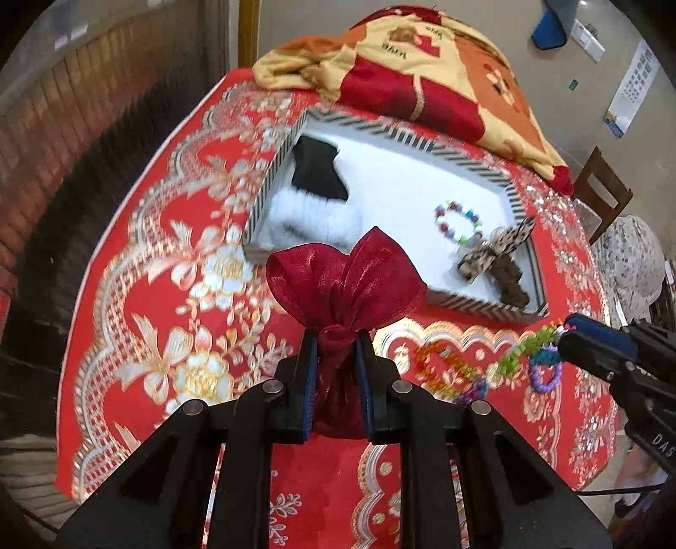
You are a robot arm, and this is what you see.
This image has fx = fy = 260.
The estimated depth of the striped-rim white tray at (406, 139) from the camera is 31.3 centimeters.
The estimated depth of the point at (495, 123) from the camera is 37.9 centimeters.
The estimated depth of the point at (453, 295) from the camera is 20.7 centimeters.
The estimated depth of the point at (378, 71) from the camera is 36.4 centimeters.
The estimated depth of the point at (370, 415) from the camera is 7.0 centimeters.
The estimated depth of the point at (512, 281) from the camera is 24.2 centimeters.
